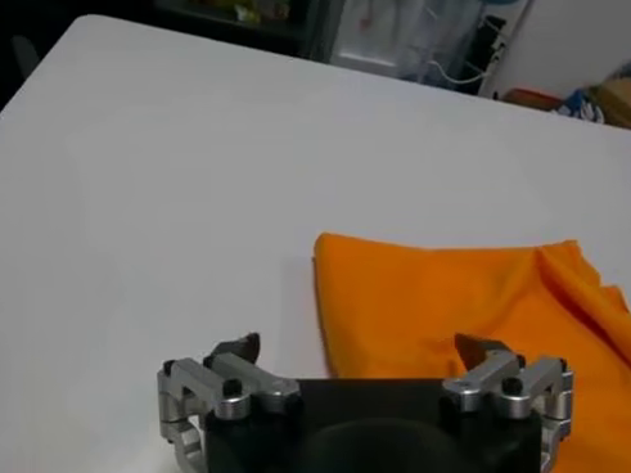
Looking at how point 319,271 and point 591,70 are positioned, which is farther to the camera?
point 591,70

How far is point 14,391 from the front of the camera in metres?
0.20

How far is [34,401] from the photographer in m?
0.20

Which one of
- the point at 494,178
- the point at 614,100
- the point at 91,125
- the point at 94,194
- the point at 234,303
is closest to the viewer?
the point at 234,303

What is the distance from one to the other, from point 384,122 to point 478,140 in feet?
0.43

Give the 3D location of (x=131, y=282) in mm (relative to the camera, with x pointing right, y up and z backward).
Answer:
(-110, -28, -259)

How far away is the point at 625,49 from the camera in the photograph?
7.079ft

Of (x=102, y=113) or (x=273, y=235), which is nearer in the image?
(x=273, y=235)

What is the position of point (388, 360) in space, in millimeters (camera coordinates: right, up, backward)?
(44, -74, -248)

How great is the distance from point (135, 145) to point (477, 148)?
38.5cm

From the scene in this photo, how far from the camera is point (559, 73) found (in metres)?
2.20

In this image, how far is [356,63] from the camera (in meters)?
1.64

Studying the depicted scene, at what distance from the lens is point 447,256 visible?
1.098 ft

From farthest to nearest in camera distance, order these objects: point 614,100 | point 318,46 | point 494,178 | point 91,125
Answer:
1. point 614,100
2. point 318,46
3. point 494,178
4. point 91,125

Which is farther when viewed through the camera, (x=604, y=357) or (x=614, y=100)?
(x=614, y=100)

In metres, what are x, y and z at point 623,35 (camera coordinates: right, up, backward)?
(1.604, 1.045, -2.099)

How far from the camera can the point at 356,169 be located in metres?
0.41

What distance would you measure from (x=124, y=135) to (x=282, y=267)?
0.608 feet

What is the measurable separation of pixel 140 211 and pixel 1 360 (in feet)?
0.41

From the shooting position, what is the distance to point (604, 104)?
2.14 m

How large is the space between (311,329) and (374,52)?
5.195ft

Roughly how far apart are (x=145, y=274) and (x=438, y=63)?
83.46 inches

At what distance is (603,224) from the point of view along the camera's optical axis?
17.80 inches
